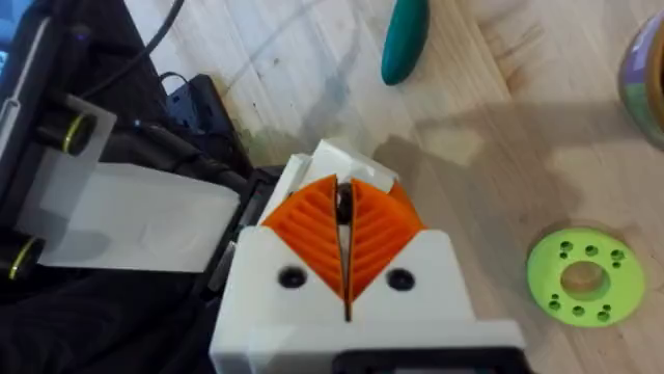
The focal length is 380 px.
How far is the point at (388, 305) from me, looking through this camera (mm)?

109mm

How far is the point at (293, 42) from me, looking through this camera (mm)?

419mm

How far is the point at (411, 104) from me, looking through this camera (mm)?

382mm

How far is the point at (481, 196) from me, looking through this camera (mm)?

372mm

How far is the point at (624, 65) from me, looking through this camera (mm)?

305mm

